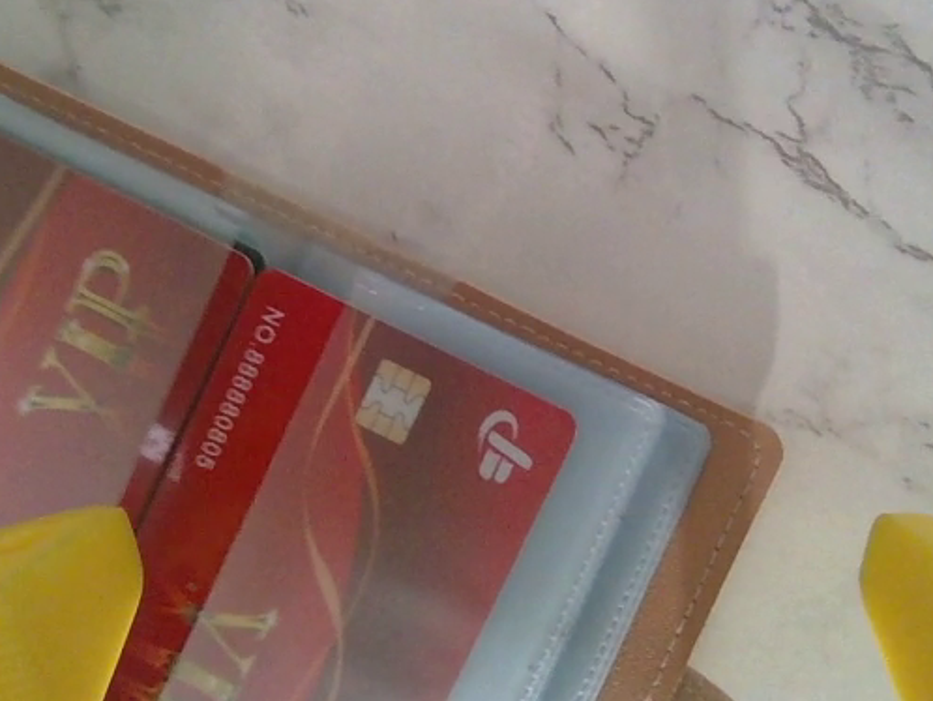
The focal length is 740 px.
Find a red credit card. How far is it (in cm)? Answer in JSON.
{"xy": [353, 591], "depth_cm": 11.0}
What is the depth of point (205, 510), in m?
0.112
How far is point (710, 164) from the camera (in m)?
0.121
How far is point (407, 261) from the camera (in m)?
0.124
